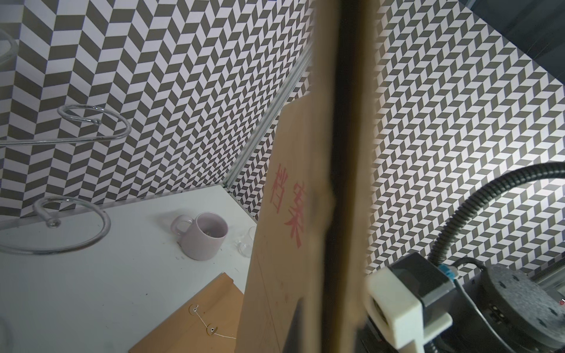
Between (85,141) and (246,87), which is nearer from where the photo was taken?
(85,141)

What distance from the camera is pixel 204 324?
443mm

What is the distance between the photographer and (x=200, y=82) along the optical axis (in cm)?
47.1

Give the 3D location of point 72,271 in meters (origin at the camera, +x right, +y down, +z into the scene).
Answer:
(-0.427, 0.142, 0.369)

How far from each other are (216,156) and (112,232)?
35.4 centimetres

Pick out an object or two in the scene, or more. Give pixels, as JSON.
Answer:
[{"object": "file bag", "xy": [284, 244]}, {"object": "wire rack", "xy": [53, 223]}]

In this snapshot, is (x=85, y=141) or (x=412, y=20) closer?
(x=85, y=141)

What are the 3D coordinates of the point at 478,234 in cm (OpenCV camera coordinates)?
(57.7, 13.4, 63.6)

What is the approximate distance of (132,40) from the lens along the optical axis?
329 mm

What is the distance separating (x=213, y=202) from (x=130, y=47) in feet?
1.58

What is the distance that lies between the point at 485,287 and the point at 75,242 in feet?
2.15

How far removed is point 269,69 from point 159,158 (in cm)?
40.6

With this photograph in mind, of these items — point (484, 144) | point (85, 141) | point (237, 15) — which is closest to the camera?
point (85, 141)

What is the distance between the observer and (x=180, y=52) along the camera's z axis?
396 millimetres

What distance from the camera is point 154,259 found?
18.58 inches

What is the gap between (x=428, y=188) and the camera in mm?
657

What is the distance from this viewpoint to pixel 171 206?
60.4 cm

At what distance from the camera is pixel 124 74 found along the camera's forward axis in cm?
35.1
